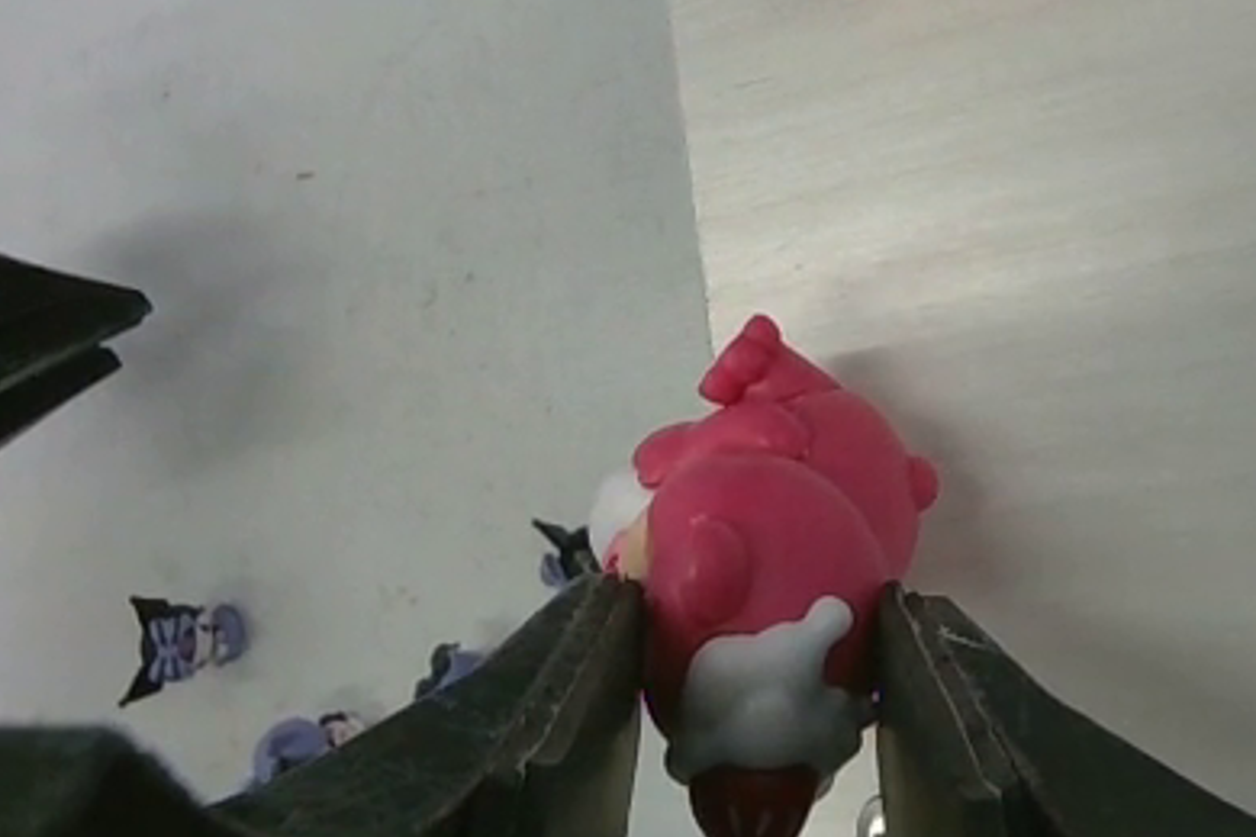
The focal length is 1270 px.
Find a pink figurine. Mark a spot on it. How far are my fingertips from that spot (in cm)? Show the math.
Where the fingertips would meet: at (725, 394), depth ~ 14.9 cm
Pink figurine: at (768, 519), depth ~ 12.7 cm
Ahead = object depth - fingertip depth = 12.7 - 14.9 = -2.2 cm
Right of the fingertips ~ 0.5 cm
Down from the fingertips ~ 1.0 cm
Total distance = sqrt(ahead**2 + right**2 + down**2) = sqrt((-2.2)**2 + 0.5**2 + 1.0**2) = 2.5 cm
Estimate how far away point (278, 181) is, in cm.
68.3
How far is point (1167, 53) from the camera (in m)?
0.171
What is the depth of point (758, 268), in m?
0.193
